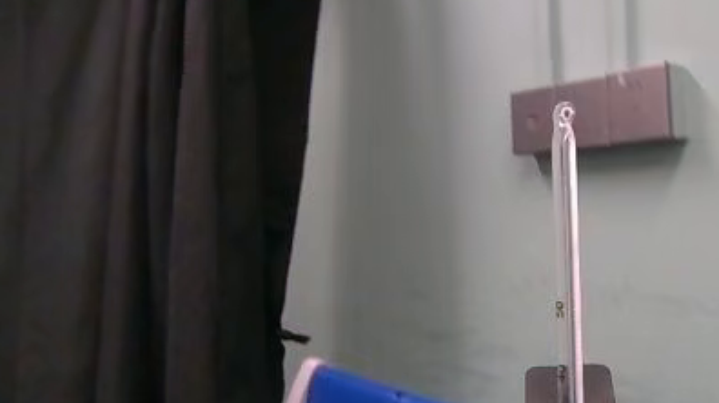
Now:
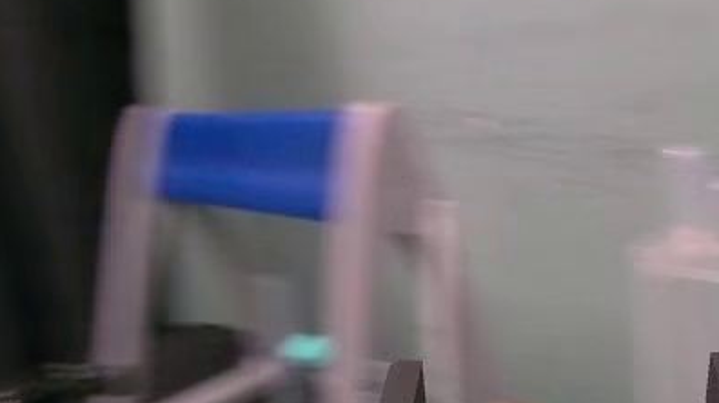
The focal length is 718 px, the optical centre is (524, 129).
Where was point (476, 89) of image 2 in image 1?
[594, 346]
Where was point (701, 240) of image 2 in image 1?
out of view
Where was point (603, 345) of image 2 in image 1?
out of view
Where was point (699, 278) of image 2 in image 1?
out of view
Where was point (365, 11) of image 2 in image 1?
[495, 248]
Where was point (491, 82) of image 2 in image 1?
[610, 342]
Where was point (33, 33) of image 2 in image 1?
[205, 240]
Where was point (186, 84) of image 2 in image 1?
[313, 277]
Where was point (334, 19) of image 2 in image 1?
[464, 248]
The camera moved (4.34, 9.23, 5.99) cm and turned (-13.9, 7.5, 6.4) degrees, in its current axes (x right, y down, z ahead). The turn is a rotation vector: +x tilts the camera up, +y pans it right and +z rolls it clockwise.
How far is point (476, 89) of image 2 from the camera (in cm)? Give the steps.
Same point in image 1: (594, 346)
Lens distortion: small
Corrected for the turn = (594, 346) rotated by (13.9, -7.5, -6.4) degrees = (512, 162)
Disparity in y = 162 - 89 = 73 px
Pixels from centre = 162 - 129 = 33 px
Depth = (focal length * move down - pixels from centre * move ahead) / disparity = (718 * 9.23 - 33 * 5.99) / 73 = (6627.14 - 197.67) / 73 = 6429.47 / 73 = 88.1 cm
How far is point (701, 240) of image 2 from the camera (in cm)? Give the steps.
Same point in image 1: out of view, so can't triangulate
Estimated depth ≈ 38.0 cm
